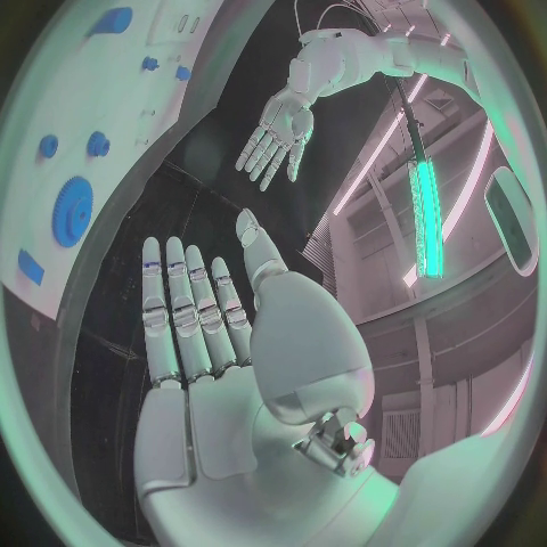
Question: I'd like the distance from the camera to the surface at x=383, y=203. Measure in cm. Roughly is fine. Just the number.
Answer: 198

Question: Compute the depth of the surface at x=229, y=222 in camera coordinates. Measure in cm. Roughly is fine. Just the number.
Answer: 86

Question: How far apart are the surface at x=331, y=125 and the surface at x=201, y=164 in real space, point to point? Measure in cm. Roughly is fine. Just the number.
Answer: 93

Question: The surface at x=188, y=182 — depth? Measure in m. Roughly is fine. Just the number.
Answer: 0.73

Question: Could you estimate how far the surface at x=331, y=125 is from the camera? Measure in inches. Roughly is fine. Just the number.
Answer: 34

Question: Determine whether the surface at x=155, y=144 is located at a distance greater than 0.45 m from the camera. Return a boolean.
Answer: false

